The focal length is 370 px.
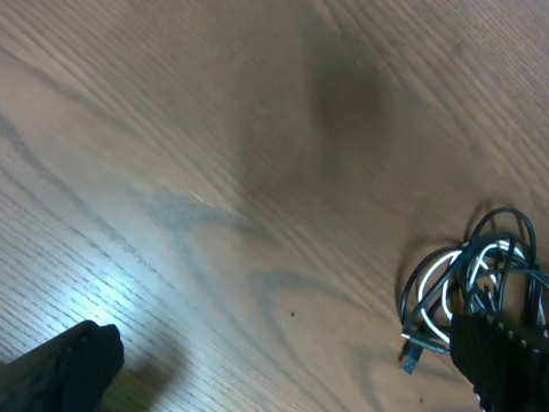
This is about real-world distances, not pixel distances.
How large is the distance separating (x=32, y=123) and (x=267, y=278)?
216 millimetres

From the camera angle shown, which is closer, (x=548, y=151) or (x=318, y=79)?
(x=318, y=79)

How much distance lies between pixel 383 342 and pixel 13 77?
0.366m

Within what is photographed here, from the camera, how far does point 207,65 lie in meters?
0.307

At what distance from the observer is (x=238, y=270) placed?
30.4 cm

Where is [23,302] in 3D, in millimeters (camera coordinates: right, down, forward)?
(-185, 71, 275)

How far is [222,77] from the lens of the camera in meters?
0.308

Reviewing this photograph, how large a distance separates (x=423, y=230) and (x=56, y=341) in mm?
313

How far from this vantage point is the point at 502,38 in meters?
0.360

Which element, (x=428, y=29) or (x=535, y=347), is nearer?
(x=535, y=347)

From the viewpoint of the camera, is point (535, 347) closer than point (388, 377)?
Yes

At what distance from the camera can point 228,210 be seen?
0.999 ft

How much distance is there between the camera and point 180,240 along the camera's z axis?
29.7 centimetres

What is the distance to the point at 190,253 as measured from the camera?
0.298m

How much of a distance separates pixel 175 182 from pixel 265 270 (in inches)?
4.02

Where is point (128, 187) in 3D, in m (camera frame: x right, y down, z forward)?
(-0.114, -0.015, 0.292)

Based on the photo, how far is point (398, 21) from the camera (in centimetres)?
34.1

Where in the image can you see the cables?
(486, 280)
